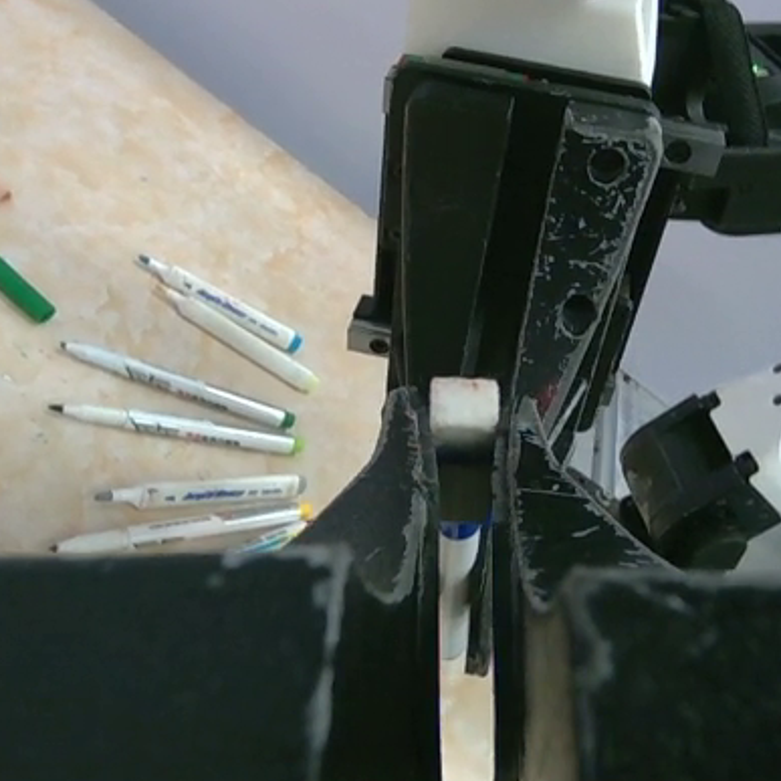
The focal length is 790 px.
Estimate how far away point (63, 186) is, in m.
0.49
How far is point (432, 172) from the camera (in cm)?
16.9
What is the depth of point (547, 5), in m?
0.17
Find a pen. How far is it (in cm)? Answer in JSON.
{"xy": [116, 362], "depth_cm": 40.8}
